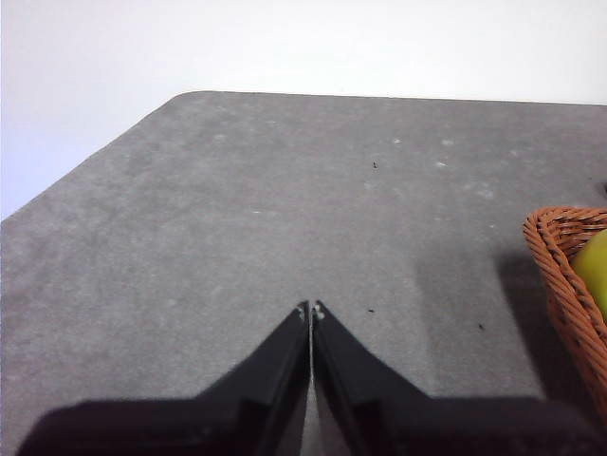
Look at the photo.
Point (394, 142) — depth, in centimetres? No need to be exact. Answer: Estimated at 57 cm.
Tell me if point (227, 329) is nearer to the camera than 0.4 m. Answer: Yes
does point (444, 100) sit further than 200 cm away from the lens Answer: No
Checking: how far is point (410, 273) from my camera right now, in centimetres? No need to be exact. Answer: Close to 34 cm.
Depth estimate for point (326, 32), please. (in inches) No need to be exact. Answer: Maybe 28 in.
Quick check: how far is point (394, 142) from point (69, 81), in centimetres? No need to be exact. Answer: 59 cm or so.
